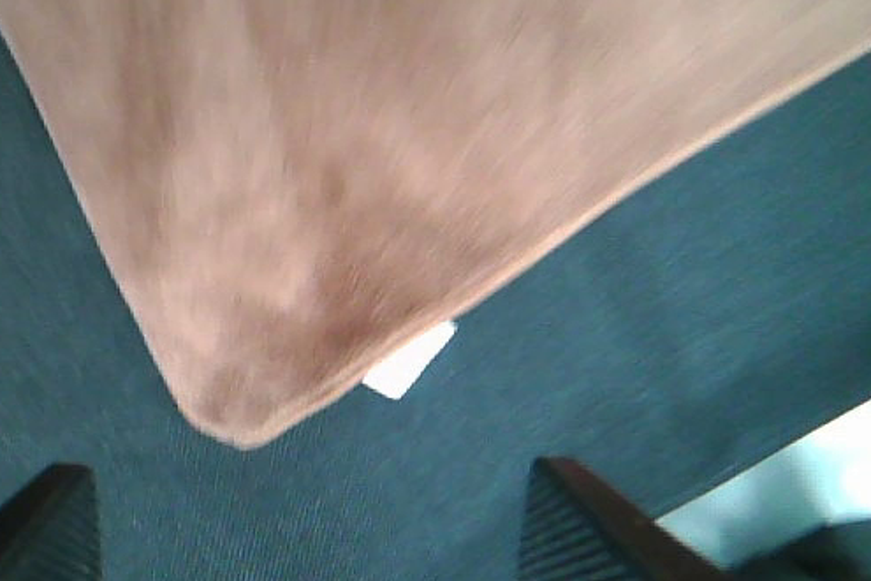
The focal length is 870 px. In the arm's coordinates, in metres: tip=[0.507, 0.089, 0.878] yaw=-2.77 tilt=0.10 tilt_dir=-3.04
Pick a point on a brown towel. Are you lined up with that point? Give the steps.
Brown towel: pixel (329, 122)
Where the gripper would land: (253, 221)
Gap right in the picture ~ 0.022 m
Gap up in the picture ~ 0.028 m
Picture right, in the arm's axes = (cos(yaw), sin(yaw)) = (cos(-2.77), sin(-2.77)) = (-0.932, -0.363)
Picture up, in the arm's axes = (-sin(yaw), cos(yaw)) = (0.363, -0.932)
Move = gap right * picture right + gap up * picture up = 0.022 * (-0.932, -0.363) + 0.028 * (0.363, -0.932) = (-0.010, -0.034) m
Goal = tip + move = (0.507, 0.089) + (-0.010, -0.034) = (0.497, 0.055) m
Distance to move = sqrt((-0.010)**2 + (-0.034)**2) = 0.035 m
Lined up (within 0.02 m)? 0.035 >= 0.02, so no
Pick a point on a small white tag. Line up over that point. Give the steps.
Small white tag: pixel (391, 377)
Where the gripper would land: (253, 221)
Gap right in the picture ~ 0.044 m
Gap up in the picture ~ -0.053 m
Picture right, in the arm's axes = (cos(yaw), sin(yaw)) = (cos(-2.77), sin(-2.77)) = (-0.932, -0.363)
Picture up, in the arm's axes = (-sin(yaw), cos(yaw)) = (0.363, -0.932)
Move = gap right * picture right + gap up * picture up = 0.044 * (-0.932, -0.363) + (-0.053) * (0.363, -0.932) = (-0.060, 0.033) m
Goal = tip + move = (0.507, 0.089) + (-0.060, 0.033) = (0.447, 0.122) m
Distance to move = sqrt((-0.060)**2 + 0.033**2) = 0.068 m
Lined up already (within 0.02 m)? 0.068 >= 0.02, so no
